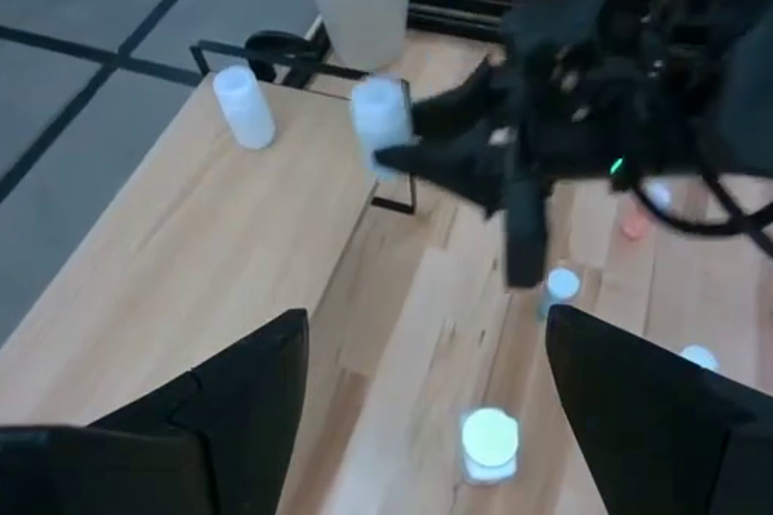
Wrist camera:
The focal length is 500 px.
1. If someone at the camera is told to take the rightmost of the two, which do they pick, the chunky white bottle at column 238, row 91 or the round white cap at column 491, row 429?
the round white cap
2. For a grab at the centre of this view, which way would the grab be too far relative to the chunky white bottle at column 238, row 91, left or right?
right
